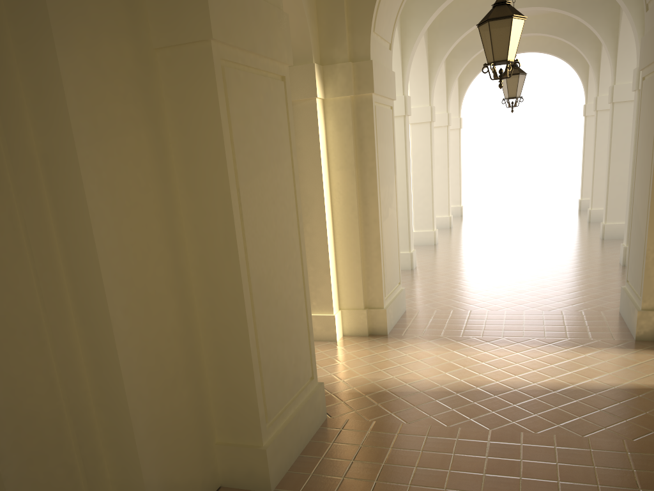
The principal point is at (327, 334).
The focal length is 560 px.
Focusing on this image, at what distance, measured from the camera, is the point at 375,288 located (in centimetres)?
878

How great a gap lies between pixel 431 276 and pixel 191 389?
9.18m

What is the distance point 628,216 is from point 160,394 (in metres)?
11.4

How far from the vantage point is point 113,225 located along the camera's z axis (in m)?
3.65

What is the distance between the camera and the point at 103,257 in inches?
140

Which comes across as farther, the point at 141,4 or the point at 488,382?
the point at 488,382

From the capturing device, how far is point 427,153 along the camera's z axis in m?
16.5

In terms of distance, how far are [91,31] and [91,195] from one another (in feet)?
3.29

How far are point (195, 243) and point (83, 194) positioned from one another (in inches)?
43.5

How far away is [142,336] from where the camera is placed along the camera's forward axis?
3.95 m

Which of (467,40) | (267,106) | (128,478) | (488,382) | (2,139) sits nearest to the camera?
(2,139)

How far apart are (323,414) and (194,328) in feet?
6.77

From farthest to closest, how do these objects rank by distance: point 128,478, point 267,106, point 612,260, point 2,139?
point 612,260 → point 267,106 → point 128,478 → point 2,139

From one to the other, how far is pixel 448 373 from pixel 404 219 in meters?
7.12

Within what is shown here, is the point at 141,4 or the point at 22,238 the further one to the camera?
the point at 141,4

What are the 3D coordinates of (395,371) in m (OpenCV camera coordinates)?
(0.90, 0.49, 7.36)

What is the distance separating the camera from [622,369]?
680 centimetres

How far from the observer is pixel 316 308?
8.78 metres

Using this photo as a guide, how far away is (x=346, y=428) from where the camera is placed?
5.93 metres

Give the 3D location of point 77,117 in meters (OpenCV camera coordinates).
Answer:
(-1.49, -1.29, 3.34)

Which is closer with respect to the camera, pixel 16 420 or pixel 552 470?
pixel 16 420

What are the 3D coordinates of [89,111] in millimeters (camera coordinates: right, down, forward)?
(-1457, -1366, 3425)

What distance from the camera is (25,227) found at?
338 centimetres
